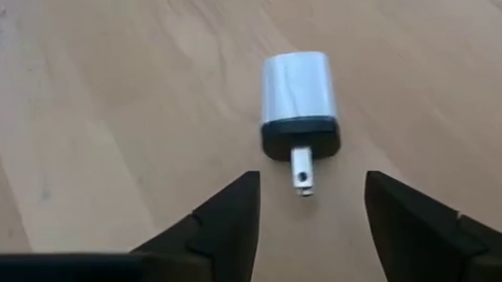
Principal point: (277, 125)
Input: How is the small charger plug positioned relative to the camera? Give its x, y, z in m, where the axes are x right, y down, z forward.
Output: 0.007, 0.001, 0.118
Input: Locate the thin metal prong in 3D relative to the camera. Output x, y, z in m, where the axes are x right, y down, z forward.
Output: 0.008, 0.011, 0.124
